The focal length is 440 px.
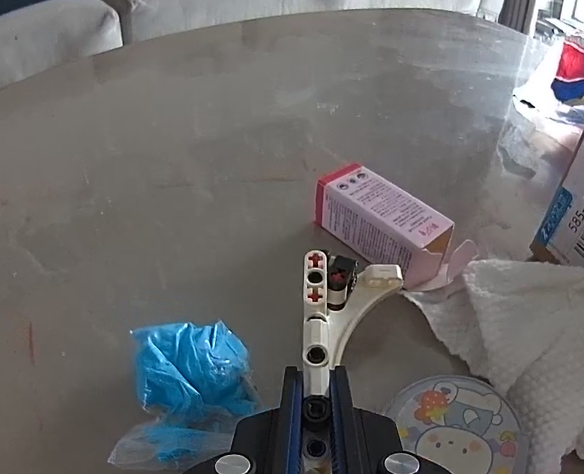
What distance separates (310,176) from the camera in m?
0.27

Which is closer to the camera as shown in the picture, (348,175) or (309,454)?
(309,454)

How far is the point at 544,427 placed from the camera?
13.0 centimetres

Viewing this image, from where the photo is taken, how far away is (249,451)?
8.2 cm

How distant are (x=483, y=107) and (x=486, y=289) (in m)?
0.26

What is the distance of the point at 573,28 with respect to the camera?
2.65 meters

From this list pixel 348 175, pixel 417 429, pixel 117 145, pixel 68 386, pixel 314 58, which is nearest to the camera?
pixel 417 429

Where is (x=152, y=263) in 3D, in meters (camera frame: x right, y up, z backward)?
(-0.072, -0.013, -0.217)

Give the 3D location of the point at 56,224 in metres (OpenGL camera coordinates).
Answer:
(-0.146, 0.010, -0.242)

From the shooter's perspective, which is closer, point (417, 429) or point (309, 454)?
point (309, 454)

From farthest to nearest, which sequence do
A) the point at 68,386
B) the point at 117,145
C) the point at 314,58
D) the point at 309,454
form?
1. the point at 314,58
2. the point at 117,145
3. the point at 68,386
4. the point at 309,454

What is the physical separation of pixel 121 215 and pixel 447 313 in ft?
0.62

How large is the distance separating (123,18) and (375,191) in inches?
42.72

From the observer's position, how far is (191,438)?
0.13 meters

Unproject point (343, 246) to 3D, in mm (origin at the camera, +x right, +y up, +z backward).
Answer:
(27, -5, -225)

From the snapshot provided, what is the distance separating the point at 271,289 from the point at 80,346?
94mm

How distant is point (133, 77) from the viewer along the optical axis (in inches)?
16.46

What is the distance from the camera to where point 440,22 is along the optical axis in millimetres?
624

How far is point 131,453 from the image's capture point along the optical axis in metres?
0.14

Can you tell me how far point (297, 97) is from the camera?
14.41 inches

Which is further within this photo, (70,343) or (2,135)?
(2,135)

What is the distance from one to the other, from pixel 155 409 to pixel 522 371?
139 millimetres

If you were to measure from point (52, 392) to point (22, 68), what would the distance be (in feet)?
3.43
